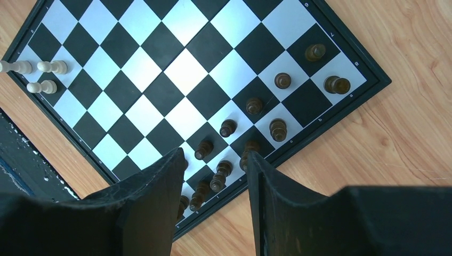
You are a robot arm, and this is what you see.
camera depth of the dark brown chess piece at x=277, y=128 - 21 centimetres
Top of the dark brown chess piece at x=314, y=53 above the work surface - 5 centimetres
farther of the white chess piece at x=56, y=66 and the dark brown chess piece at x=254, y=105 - The white chess piece
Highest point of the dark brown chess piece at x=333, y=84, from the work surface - 5 centimetres
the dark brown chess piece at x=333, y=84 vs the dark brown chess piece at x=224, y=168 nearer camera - The dark brown chess piece at x=333, y=84
